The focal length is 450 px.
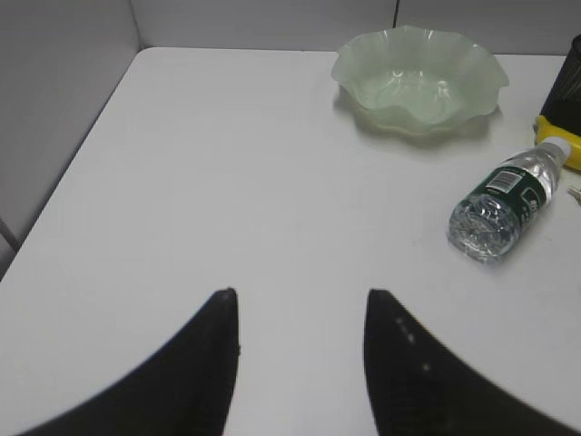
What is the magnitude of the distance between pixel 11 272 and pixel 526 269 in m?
0.48

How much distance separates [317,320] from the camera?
1.261 feet

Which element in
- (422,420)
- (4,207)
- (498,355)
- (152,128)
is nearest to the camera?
(422,420)

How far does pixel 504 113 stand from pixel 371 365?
1.841 feet

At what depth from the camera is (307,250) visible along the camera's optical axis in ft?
1.43

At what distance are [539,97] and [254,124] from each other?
1.264 feet

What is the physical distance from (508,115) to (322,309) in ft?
1.24

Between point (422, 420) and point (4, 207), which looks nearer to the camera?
point (422, 420)

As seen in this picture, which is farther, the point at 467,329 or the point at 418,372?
the point at 467,329

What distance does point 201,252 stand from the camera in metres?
0.43

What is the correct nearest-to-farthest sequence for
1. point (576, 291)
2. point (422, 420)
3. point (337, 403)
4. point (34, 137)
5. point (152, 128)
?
1. point (422, 420)
2. point (337, 403)
3. point (576, 291)
4. point (34, 137)
5. point (152, 128)

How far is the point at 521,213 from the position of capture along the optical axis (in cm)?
40.2

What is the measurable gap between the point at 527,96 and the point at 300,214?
375 millimetres

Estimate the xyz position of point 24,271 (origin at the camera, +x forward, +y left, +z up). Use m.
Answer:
(0.423, 0.251, -0.065)

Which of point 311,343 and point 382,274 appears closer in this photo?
point 311,343

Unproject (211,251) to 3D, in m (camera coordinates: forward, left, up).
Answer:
(0.437, 0.077, -0.048)

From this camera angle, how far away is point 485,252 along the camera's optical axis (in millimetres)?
423

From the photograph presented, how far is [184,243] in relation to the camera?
44.3cm

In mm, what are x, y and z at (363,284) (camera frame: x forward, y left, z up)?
(409, -67, -76)

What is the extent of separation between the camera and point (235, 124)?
575 millimetres

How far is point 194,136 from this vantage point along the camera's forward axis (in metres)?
0.56

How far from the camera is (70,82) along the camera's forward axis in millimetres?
530

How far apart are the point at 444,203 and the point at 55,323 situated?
0.39 m
